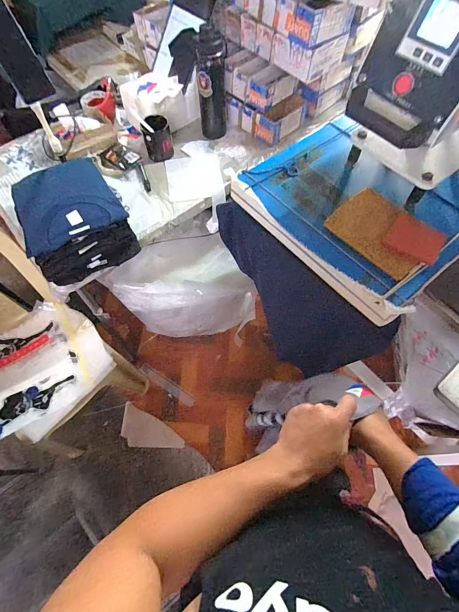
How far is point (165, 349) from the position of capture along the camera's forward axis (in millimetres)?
1538

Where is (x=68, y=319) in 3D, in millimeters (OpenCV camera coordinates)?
(-574, 47, 1113)

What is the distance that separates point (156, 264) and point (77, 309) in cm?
31.4

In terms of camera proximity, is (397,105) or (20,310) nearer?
(397,105)

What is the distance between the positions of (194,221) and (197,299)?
0.362 meters

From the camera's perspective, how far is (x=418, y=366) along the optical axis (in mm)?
1126

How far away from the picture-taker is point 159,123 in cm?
94.8

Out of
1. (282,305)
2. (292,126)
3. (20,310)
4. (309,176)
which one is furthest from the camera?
(20,310)

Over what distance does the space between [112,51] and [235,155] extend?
3.064 feet

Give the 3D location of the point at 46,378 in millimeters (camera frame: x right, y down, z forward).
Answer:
(-597, 236, 1022)

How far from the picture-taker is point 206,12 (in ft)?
2.965

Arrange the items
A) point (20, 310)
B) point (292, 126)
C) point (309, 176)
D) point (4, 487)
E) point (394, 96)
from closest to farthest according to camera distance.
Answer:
point (394, 96)
point (309, 176)
point (292, 126)
point (20, 310)
point (4, 487)

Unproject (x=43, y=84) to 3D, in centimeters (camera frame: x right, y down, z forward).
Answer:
(-90.2, -107.6, 151.9)

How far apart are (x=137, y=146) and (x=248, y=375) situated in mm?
1016

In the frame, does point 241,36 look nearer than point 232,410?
Yes

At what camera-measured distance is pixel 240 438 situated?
135.2 cm

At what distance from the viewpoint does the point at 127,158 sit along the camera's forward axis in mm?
966

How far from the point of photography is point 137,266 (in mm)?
1129

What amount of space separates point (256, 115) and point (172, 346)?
3.433 feet

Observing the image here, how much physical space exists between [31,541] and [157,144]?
160.4 centimetres

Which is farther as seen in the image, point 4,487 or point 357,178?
point 4,487

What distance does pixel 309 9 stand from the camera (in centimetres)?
76.1

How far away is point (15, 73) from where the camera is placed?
4.720 feet
